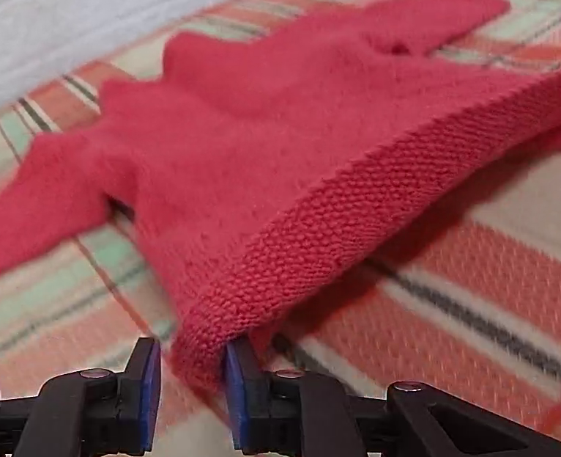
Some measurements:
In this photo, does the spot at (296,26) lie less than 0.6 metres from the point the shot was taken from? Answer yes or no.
yes
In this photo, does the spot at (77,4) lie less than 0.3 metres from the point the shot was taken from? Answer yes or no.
no
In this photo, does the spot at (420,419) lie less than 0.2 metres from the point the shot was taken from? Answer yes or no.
yes
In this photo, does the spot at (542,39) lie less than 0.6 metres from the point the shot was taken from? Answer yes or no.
yes
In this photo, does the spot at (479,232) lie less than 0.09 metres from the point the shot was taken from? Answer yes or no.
no
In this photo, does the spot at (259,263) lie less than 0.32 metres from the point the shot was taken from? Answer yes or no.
yes
